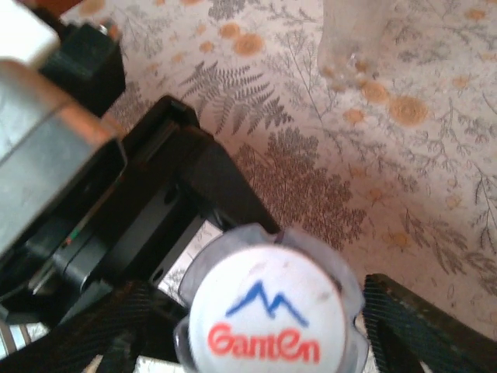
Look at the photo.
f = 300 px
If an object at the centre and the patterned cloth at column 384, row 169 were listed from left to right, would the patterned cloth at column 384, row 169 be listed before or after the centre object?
After
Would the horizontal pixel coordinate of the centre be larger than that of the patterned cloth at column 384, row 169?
No
